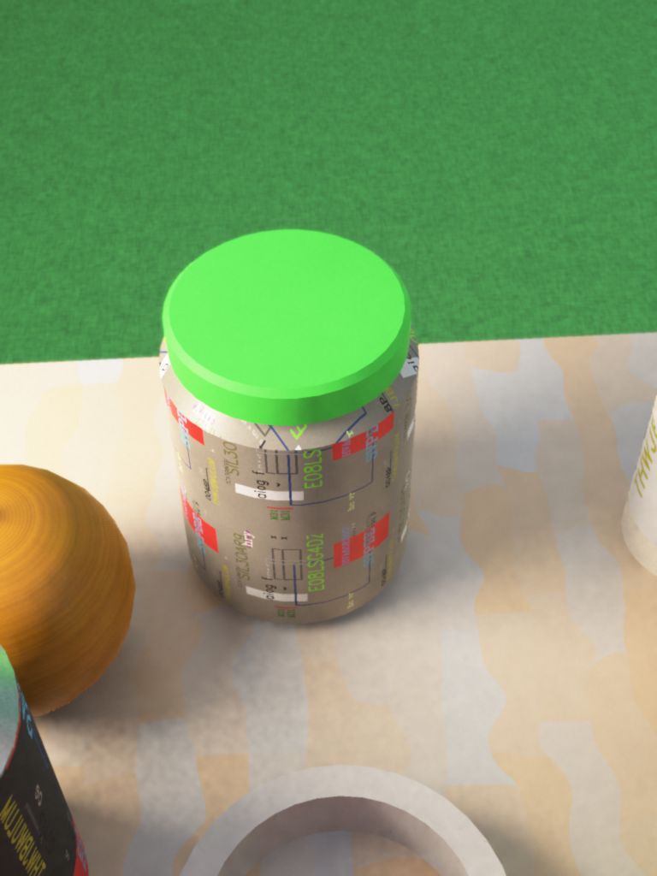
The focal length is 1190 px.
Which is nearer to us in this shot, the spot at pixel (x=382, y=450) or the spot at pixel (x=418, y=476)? The spot at pixel (x=382, y=450).
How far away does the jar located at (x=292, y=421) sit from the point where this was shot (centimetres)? About 33.6cm.
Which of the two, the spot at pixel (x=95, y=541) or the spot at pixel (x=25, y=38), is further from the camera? The spot at pixel (x=25, y=38).
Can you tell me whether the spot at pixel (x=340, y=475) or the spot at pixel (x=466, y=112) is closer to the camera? The spot at pixel (x=340, y=475).
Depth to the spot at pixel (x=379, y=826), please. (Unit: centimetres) About 35.9cm.
